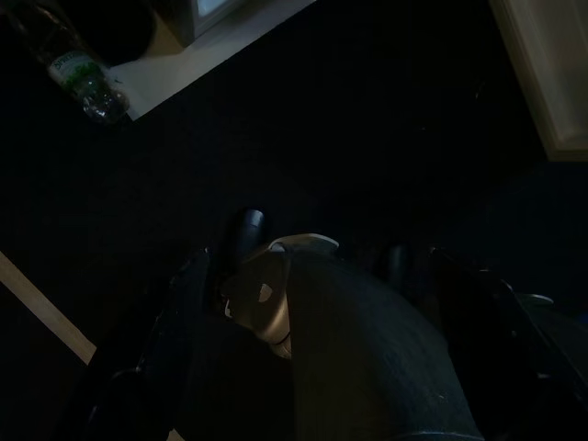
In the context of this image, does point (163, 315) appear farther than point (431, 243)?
No

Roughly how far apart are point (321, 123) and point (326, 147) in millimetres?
39

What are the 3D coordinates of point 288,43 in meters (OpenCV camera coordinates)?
(-0.017, -0.273, 0.577)

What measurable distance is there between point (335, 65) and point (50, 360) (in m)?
0.628

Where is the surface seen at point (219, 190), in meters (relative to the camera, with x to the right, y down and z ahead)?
(-0.126, -0.047, 0.592)

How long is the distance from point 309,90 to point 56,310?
1.672ft

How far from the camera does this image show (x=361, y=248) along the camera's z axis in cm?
65.2

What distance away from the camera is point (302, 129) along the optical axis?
60.6 centimetres

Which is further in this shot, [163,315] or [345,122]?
[345,122]

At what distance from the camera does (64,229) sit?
1.775 feet

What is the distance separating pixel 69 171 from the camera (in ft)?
1.713

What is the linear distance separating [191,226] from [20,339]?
0.290m

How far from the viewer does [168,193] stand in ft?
1.883

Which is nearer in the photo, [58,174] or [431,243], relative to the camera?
[58,174]

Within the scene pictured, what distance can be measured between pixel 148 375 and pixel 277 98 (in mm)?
565

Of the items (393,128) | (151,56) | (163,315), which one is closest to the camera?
(163,315)

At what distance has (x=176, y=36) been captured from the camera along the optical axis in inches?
20.29

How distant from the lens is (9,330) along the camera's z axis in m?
0.536

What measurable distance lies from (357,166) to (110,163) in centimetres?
38.3

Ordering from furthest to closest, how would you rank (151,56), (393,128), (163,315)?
(393,128)
(151,56)
(163,315)

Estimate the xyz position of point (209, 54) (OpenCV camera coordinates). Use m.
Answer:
(-0.130, -0.243, 0.547)

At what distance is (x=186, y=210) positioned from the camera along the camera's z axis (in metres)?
0.585

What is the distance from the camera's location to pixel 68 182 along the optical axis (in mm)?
527
